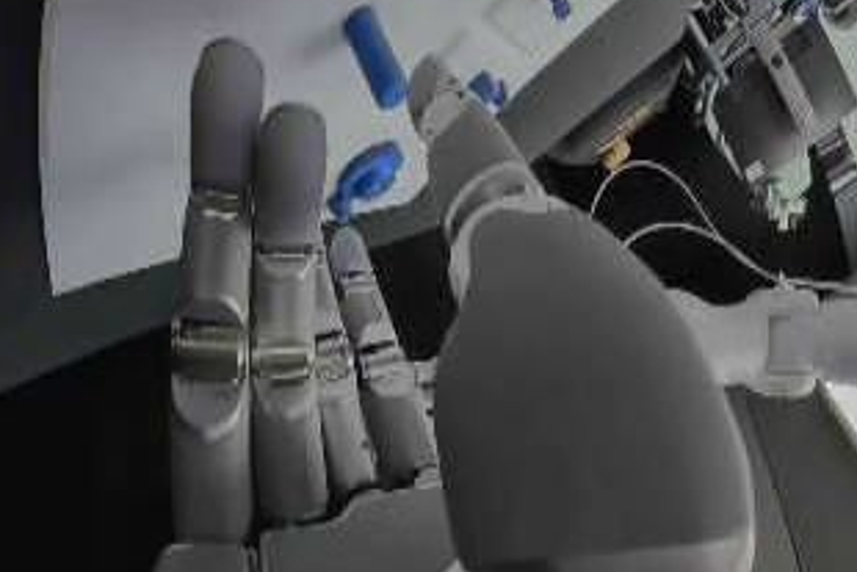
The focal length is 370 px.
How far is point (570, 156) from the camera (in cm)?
156.0
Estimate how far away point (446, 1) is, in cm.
19.4
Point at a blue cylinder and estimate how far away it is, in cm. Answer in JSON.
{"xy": [388, 81], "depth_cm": 14.4}
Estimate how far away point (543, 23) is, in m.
0.273
